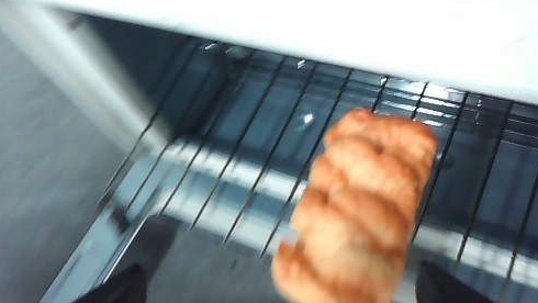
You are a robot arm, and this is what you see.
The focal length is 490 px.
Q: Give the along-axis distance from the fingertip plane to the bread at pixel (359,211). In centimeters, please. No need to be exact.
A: The fingertips would draw level with the bread at pixel (359,211) after a forward move of 9cm.
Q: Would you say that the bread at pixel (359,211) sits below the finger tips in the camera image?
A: No.
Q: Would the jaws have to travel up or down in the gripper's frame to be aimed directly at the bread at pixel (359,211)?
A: To aim directly at the bread at pixel (359,211), the end effector must shift, in its own frame, down.
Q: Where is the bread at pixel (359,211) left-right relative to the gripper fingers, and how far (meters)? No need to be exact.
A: The arm's lateral step to align the jaws with the bread at pixel (359,211) is 0.03m to the right.
